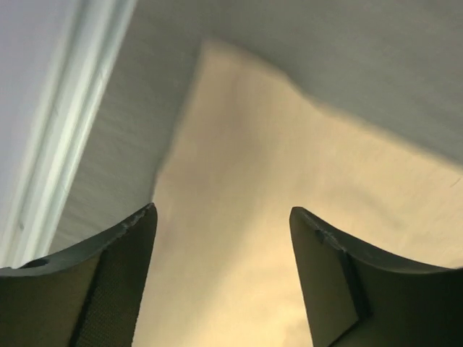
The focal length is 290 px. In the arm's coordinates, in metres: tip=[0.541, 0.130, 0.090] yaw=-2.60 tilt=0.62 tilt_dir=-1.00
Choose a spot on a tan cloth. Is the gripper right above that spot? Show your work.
Tan cloth: pixel (256, 153)
Where the gripper would land: (228, 175)
Error right in the picture ≈ 0.021 m
Error up in the picture ≈ 0.017 m
Picture right, in the arm's axes = (cos(yaw), sin(yaw)) = (cos(-2.60), sin(-2.60)) = (-0.857, -0.516)
Picture up, in the arm's axes = (-sin(yaw), cos(yaw)) = (0.516, -0.857)
Move = error right × picture right + error up × picture up = 0.021 × (-0.857, -0.516) + 0.017 × (0.516, -0.857) = (-0.009, -0.025) m
Target = tip + move = (0.541, 0.130) + (-0.009, -0.025) = (0.532, 0.105) m
Distance to move = √((-0.009)² + (-0.025)²) = 0.027 m
Lined up (within 0.02 m)? 0.027 ≥ 0.02, so no
